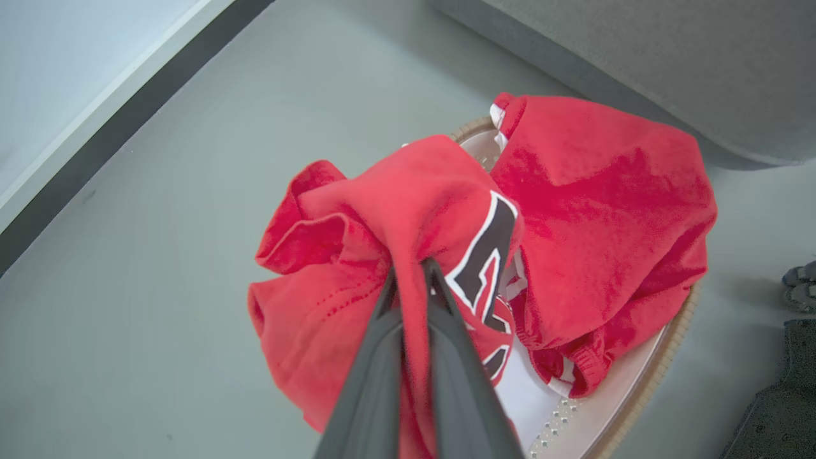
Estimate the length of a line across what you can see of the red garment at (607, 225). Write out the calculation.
True span ≈ 19.2 cm
Edge pixels: (591, 103), (625, 351)
Span in the image = sqrt((625 - 591)^2 + (351 - 103)^2) = 250 px
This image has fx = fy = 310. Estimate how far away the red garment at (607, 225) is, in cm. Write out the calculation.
Distance from the camera = focal length * true span / span in the image = 310 * 19.2 / 250 = 23.8 cm
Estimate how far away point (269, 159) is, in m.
0.448
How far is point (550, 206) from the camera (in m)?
0.245
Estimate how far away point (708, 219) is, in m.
0.210
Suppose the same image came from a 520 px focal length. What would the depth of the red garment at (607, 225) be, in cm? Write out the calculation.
Distance from the camera = focal length * true span / span in the image = 520 * 19.2 / 250 = 39.9 cm
